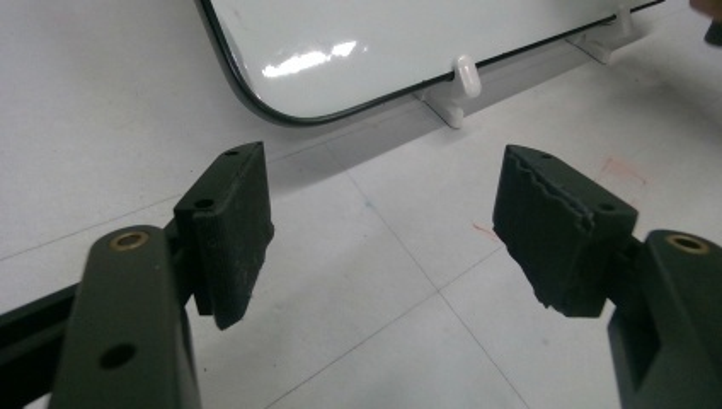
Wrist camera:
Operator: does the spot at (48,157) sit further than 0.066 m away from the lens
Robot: yes
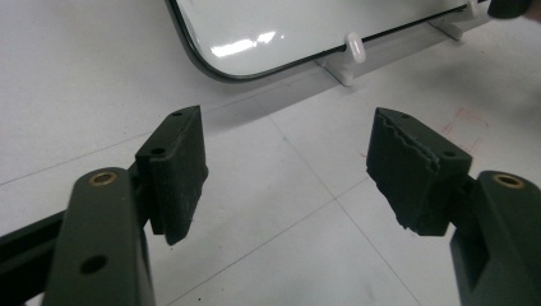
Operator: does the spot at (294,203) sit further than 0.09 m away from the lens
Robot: yes
